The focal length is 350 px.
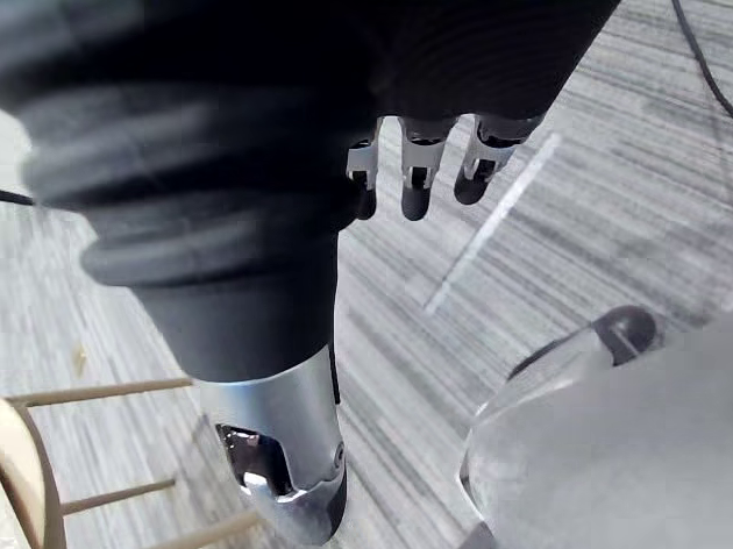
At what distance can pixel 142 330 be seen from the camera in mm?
1197

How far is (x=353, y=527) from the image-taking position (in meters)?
0.600

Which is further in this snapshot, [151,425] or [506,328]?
[151,425]

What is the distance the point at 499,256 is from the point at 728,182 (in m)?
0.246

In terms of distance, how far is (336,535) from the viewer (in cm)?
62.0

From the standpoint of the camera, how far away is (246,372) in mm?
63

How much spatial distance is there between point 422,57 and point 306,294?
0.158ft

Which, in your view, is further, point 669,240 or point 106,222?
point 669,240

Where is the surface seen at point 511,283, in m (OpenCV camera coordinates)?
(0.202, 0.012, 0.492)

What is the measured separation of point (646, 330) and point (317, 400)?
1.504 feet

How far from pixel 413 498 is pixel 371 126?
61.1 centimetres

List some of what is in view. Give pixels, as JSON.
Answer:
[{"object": "door", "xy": [600, 453]}]

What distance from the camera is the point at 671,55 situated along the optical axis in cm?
41.7

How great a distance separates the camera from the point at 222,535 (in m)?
0.521

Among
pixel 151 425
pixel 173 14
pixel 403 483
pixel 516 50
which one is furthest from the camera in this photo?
pixel 151 425

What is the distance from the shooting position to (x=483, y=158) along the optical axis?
0.477 ft

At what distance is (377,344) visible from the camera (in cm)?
61.6

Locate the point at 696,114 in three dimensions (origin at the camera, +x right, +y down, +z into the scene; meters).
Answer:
(0.369, -0.179, 0.399)
